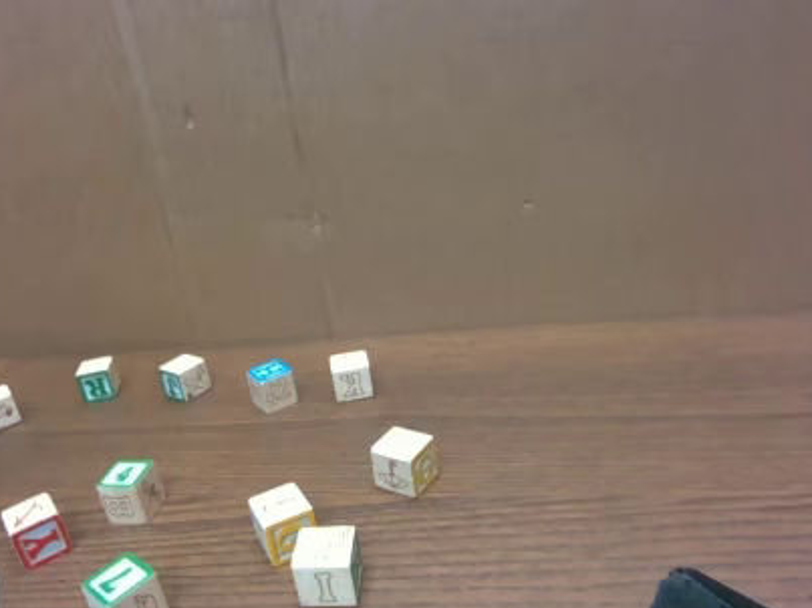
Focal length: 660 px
Sweeping the gripper from the image's right edge toward its left edge, which object does it meet first, the green-faced cube located at (125, 590) or the blue-faced wooden cube located at (273, 389)?
Answer: the blue-faced wooden cube
Compared with the right side of the image, does the left side show less or more of the blue-faced wooden cube located at (273, 389)?
Answer: more
If a perception system reported the green-faced cube located at (125, 590)'s side relative to the gripper in the camera view without error, which side would it report, right or left?
Answer: left
If a waterline drawn on the image rose steadily from its bottom edge, which of the blue-faced wooden cube located at (273, 389) or the green-faced cube located at (125, 590) would it reach first?
Answer: the green-faced cube
